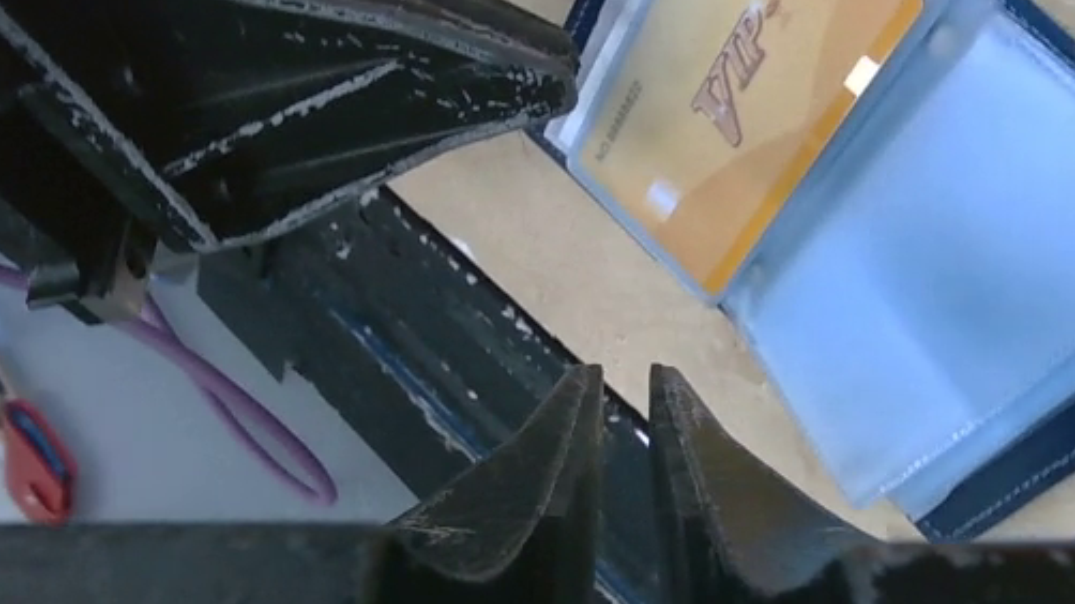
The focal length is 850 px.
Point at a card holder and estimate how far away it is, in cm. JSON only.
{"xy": [990, 260], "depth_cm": 16.7}
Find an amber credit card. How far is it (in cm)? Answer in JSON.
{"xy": [771, 22], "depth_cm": 17.8}
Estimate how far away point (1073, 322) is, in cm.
15.8
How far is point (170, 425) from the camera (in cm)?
46.2
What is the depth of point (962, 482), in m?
0.184
